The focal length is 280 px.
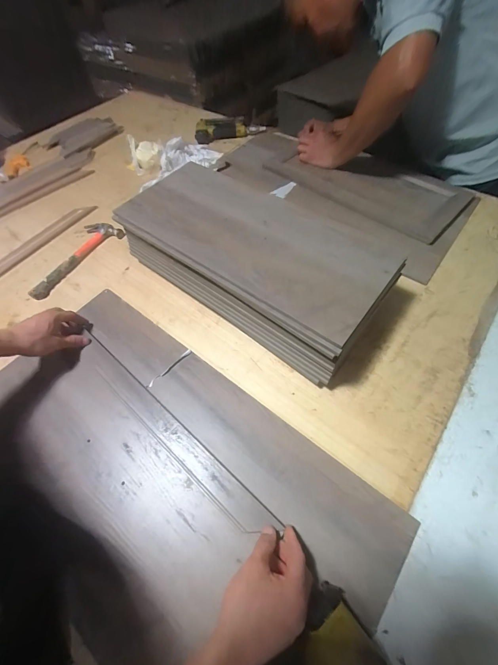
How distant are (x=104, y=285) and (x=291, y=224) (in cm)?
45.6

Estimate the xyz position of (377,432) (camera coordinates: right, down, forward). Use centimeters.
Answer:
(21.3, 16.5, 46.8)

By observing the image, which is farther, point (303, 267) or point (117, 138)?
point (117, 138)

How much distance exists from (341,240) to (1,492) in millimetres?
699

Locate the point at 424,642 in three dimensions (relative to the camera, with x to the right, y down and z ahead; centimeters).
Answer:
(20.8, 36.8, 33.7)

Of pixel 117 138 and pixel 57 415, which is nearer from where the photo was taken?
pixel 57 415

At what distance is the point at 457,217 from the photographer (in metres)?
0.715

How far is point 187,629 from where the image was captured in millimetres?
340

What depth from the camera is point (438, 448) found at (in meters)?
0.446

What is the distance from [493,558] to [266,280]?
49.1 cm

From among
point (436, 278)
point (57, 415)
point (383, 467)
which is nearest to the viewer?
point (383, 467)

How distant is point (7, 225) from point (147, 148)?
0.474 metres

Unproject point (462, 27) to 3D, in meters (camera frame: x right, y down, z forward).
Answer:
(0.459, -0.656, 0.609)

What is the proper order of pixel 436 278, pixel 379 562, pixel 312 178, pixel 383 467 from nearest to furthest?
pixel 379 562 < pixel 383 467 < pixel 436 278 < pixel 312 178

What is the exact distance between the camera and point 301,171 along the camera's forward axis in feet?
2.795

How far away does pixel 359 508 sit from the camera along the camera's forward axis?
15.89 inches

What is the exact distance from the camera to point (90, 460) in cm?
45.7

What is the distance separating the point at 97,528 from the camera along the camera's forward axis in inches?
16.19

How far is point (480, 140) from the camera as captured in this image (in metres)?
0.767

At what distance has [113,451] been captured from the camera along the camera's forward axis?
0.462 meters

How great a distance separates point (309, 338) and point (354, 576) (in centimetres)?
31.4

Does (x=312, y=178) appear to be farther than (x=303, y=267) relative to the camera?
Yes

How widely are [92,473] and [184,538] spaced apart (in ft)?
0.580
